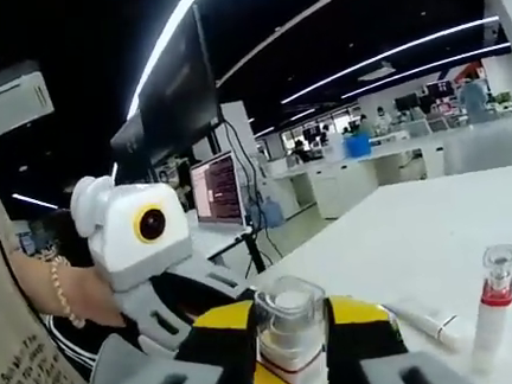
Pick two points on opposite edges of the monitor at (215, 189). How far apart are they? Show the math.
Actual size ≈ 21.5 cm
Endpoints: (211, 159), (221, 222)
Size in pixels = √((221 − 211)² + (222 − 159)²) = 64 px
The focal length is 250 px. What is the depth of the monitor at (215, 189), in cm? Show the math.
Depth = focal length × actual size / size in pixels = 250 × 21.5 / 64 = 84.0 cm
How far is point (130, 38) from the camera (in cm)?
190.7
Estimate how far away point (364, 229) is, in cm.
78.6
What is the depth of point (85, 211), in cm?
13.1
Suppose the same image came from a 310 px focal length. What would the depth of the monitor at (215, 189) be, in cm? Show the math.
Depth = focal length × actual size / size in pixels = 310 × 21.5 / 64 = 104.1 cm
